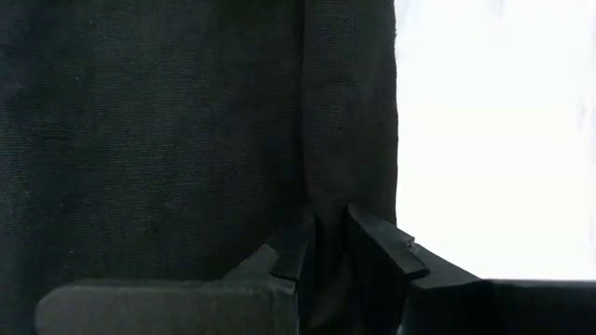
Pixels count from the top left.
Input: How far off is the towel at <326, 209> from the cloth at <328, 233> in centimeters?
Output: 0.8 centimeters
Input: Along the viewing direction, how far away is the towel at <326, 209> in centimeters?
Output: 10.0 centimeters
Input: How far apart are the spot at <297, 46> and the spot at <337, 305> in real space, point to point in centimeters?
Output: 9.3 centimeters
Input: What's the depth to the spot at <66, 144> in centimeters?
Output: 10.0 centimeters
